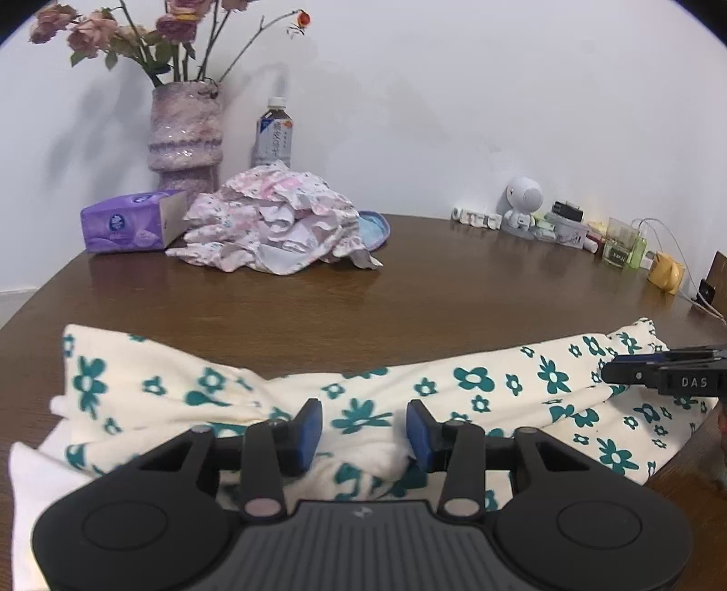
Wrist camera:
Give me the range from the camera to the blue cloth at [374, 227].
496 millimetres
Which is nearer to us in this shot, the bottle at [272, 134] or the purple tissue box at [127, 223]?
the purple tissue box
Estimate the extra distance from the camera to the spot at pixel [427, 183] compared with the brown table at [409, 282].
284 millimetres
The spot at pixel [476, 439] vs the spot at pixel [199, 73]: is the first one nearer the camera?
yes
